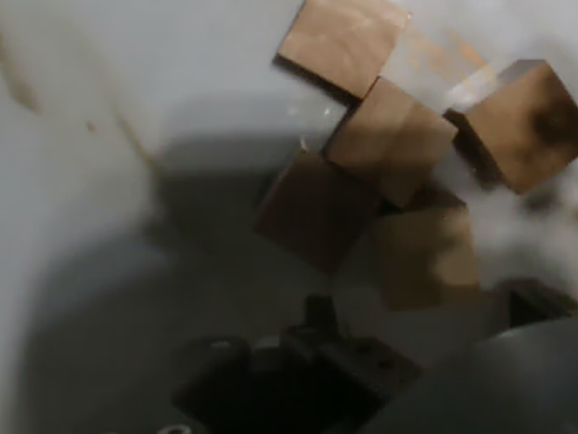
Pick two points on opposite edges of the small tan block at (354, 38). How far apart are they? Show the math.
Real size ~ 2.9 cm
Edge pixels: (301, 10), (388, 57)
Apparent size = sqrt((388 - 301)**2 + (57 - 10)**2) = 99 px
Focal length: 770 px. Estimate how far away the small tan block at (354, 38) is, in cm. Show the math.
Distance = focal length * real size / apparent size = 770 * 2.9 / 99 = 22.6 cm
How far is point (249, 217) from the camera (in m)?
0.262
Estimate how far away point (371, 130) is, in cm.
23.0
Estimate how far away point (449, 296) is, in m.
0.235
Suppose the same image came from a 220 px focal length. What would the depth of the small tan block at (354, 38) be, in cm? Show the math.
Distance = focal length * real size / apparent size = 220 * 2.9 / 99 = 6.4 cm
